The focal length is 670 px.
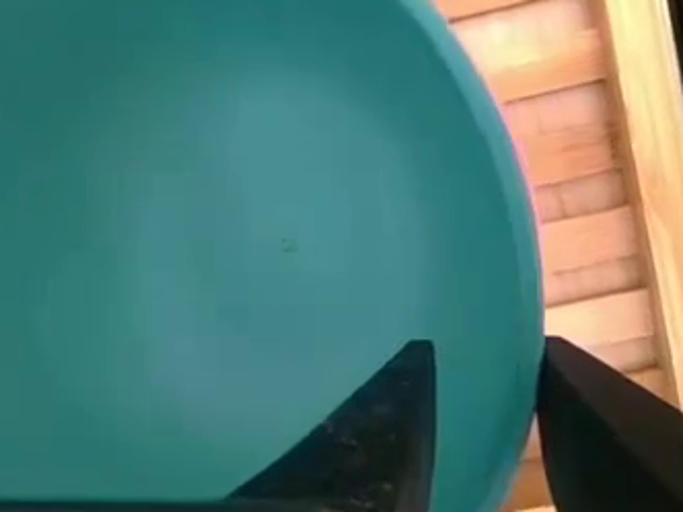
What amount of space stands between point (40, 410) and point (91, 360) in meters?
0.02

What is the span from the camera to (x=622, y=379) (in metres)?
0.08

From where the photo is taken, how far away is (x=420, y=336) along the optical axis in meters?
0.15

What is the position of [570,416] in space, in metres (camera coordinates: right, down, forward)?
(0.030, 0.021, 0.083)

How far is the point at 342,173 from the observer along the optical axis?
0.513ft

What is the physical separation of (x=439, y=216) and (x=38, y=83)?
0.310 feet

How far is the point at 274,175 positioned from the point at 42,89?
2.16 inches

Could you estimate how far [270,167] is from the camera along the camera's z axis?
16.3 cm

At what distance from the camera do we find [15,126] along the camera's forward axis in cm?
15.9

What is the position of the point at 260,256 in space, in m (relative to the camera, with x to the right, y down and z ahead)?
(-0.020, 0.000, 0.171)

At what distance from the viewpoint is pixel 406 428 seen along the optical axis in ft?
0.24

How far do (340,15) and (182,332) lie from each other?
91 millimetres

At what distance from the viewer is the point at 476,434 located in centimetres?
11.3

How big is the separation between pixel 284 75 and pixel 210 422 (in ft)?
0.28

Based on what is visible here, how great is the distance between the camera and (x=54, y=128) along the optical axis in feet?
0.53

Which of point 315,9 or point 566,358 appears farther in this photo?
point 315,9

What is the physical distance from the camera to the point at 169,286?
0.18 metres

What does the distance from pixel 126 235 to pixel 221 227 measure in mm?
24

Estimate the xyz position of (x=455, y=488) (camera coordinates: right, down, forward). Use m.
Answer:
(0.020, 0.039, 0.110)

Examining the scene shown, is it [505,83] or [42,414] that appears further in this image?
[505,83]

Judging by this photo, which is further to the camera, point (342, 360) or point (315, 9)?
point (342, 360)

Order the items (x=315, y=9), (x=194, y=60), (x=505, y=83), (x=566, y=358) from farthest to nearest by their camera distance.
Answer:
1. (x=505, y=83)
2. (x=194, y=60)
3. (x=315, y=9)
4. (x=566, y=358)

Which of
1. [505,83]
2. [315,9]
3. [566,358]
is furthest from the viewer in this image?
[505,83]
